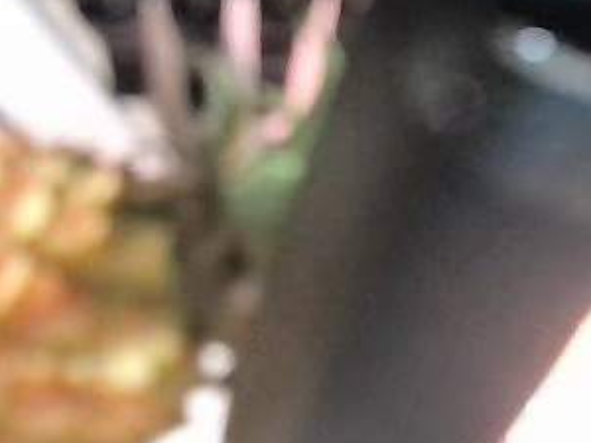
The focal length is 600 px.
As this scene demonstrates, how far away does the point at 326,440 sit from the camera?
85mm

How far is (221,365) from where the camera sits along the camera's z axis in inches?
5.47

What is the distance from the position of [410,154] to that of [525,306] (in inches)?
0.82

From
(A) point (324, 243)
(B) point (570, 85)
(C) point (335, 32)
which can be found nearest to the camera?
(B) point (570, 85)

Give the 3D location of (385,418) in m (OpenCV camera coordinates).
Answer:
(0.011, 0.025, 0.081)

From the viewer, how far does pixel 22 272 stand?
12.4 cm

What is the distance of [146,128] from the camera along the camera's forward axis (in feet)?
0.425

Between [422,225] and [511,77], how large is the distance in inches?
0.71

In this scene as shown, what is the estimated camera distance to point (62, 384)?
4.96 inches

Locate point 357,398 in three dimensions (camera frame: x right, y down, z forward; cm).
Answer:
(0.8, 2.3, 8.1)

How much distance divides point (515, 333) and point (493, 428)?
18 millimetres

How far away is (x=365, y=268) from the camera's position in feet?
0.229

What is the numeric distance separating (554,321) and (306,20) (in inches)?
3.20

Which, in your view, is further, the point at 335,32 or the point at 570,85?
the point at 335,32

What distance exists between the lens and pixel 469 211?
6.0 centimetres

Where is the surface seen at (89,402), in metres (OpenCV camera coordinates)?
(-0.044, 0.039, 0.129)

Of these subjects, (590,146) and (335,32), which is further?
(335,32)

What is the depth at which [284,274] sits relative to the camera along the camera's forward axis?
80 mm

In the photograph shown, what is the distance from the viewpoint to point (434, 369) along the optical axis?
2.92 inches

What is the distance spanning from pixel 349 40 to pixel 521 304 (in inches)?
1.33

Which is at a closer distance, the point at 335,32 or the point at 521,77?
the point at 521,77

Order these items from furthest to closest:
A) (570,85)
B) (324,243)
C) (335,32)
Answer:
(335,32), (324,243), (570,85)
